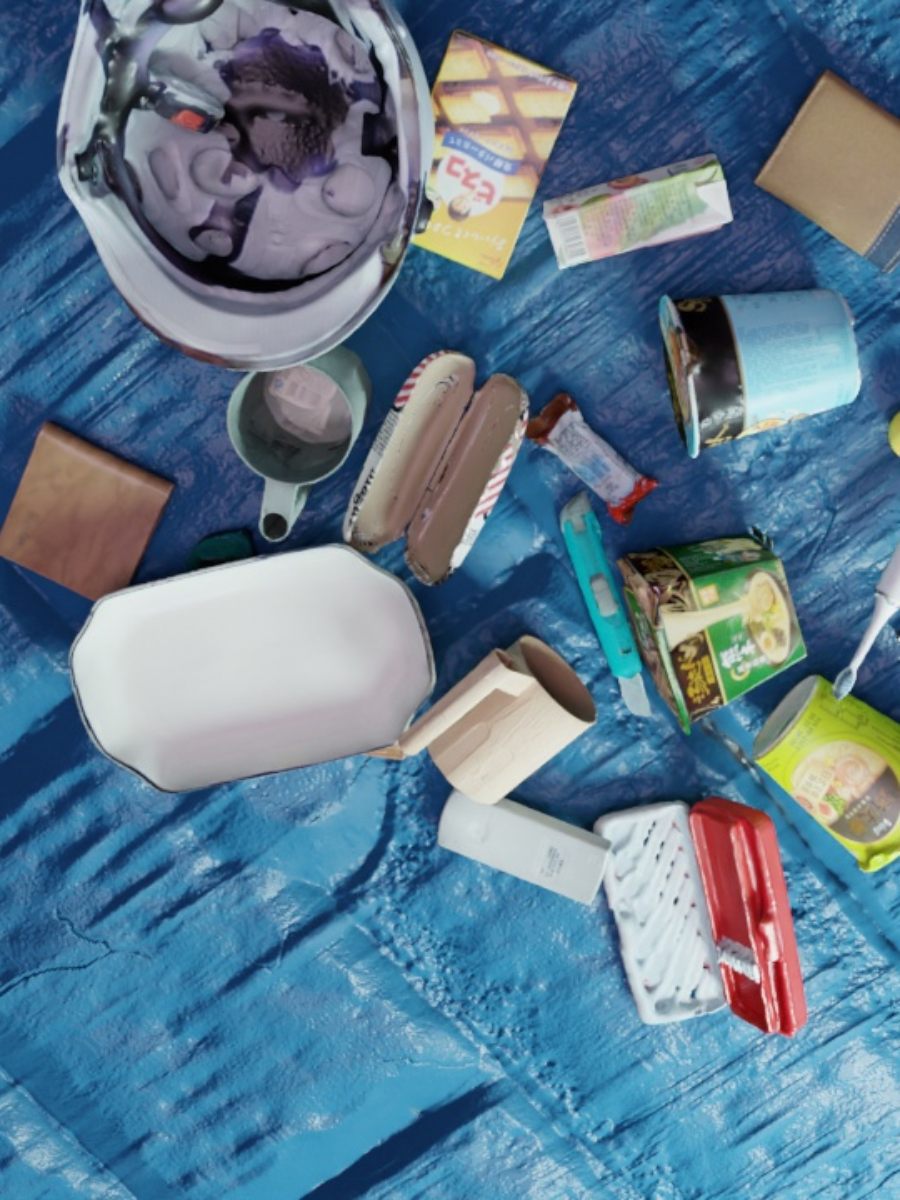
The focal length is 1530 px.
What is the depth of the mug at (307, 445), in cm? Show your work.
Opposite edges: (284, 367), (283, 540)
Real span ≈ 11.9 cm
Apparent span = √((284 - 283)² + (540 - 367)²) = 173 px
Depth = focal length × real span / apparent span = 1530 × 11.9 / 173 = 105.2 cm
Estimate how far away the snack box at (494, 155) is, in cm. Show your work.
Opposite edges: (518, 54), (439, 256)
Real span ≈ 14.5 cm
Apparent span = √((518 - 439)² + (256 - 54)²) = 217 px
Depth = focal length × real span / apparent span = 1530 × 14.5 / 217 = 102.2 cm
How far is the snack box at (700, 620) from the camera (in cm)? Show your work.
Opposite edges: (638, 552), (688, 730)
Real span ≈ 13.3 cm
Apparent span = √((688 - 638)² + (730 - 552)²) = 185 px
Depth = focal length × real span / apparent span = 1530 × 13.3 / 185 = 110.0 cm
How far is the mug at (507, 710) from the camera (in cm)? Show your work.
Opposite edges: (443, 778), (568, 664)
Real span ≈ 12.3 cm
Apparent span = √((568 - 443)² + (778 - 664)²) = 169 px
Depth = focal length × real span / apparent span = 1530 × 12.3 / 169 = 111.4 cm
